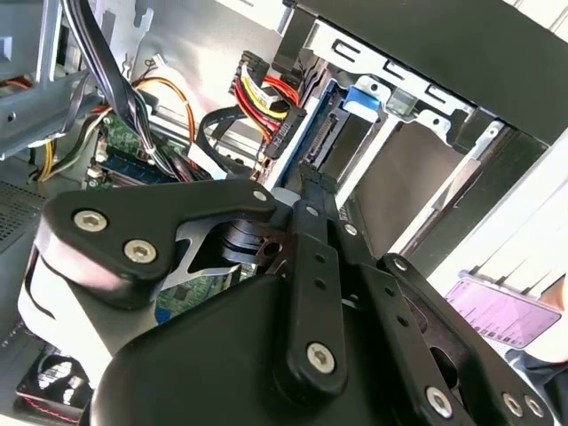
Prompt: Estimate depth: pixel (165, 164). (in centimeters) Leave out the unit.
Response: 27.9

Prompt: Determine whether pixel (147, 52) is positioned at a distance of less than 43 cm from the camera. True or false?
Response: true

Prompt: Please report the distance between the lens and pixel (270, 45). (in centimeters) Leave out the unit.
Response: 30.1

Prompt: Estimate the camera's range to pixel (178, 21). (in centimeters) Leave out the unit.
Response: 29.4

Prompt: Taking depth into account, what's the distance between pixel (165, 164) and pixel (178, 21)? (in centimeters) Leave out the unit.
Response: 12.4

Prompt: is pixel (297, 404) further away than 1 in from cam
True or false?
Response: true

